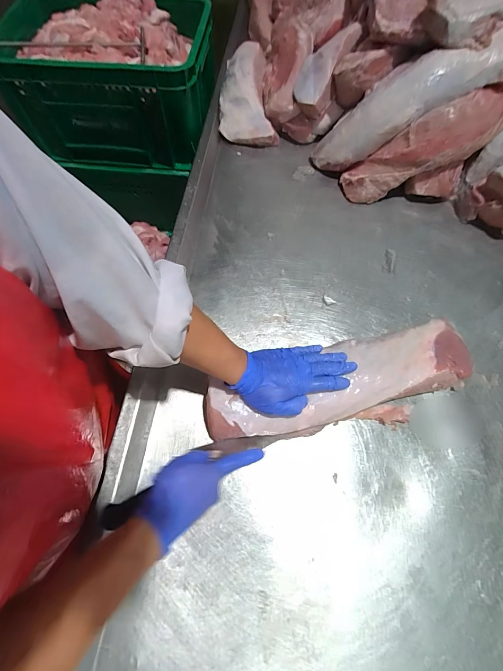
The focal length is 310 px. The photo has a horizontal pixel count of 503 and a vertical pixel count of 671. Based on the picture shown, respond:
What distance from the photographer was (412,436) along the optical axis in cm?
52.6

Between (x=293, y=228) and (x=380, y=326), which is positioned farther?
(x=293, y=228)

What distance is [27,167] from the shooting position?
0.664 ft

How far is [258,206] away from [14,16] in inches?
34.91

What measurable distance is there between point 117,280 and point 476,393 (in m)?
0.591

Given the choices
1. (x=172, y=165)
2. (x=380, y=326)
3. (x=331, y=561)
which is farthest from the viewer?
(x=172, y=165)

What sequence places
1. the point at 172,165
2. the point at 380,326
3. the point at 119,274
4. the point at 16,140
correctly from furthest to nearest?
1. the point at 172,165
2. the point at 380,326
3. the point at 119,274
4. the point at 16,140

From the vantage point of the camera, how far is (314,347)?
516mm

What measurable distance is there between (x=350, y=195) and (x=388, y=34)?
0.318m

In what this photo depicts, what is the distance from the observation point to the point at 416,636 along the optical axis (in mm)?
427

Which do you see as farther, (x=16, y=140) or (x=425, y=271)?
(x=425, y=271)

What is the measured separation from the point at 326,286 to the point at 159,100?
0.588 meters

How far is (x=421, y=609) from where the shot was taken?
17.25 inches

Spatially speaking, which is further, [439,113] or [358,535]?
[439,113]

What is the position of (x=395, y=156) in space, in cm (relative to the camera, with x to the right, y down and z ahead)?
(31.2, -39.4, 67.0)

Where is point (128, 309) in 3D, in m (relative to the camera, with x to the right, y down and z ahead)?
(-0.128, -0.029, 0.313)

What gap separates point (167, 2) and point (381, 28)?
540 mm

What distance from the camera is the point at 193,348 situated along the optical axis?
1.272ft

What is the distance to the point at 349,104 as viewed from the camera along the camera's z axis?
74.0 centimetres

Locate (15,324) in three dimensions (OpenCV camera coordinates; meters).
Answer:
(-0.171, -0.009, 0.216)

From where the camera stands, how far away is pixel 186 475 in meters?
0.383

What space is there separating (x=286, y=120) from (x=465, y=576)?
947 millimetres

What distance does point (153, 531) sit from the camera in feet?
1.091
